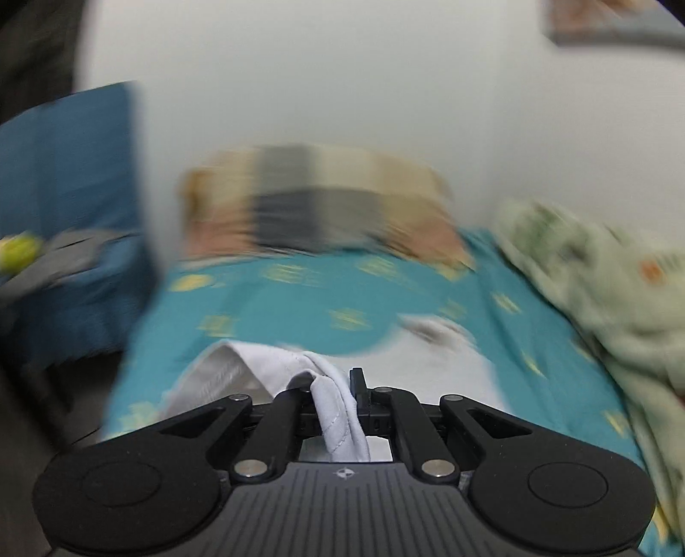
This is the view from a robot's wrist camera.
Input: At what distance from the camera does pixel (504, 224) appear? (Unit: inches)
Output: About 29.3 inches.
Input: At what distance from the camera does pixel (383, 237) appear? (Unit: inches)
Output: About 28.4 inches.
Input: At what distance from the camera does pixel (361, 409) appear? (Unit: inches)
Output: About 3.8 inches.
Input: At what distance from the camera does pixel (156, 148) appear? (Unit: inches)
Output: About 31.8 inches.
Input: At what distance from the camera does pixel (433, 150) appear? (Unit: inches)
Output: About 39.8 inches.
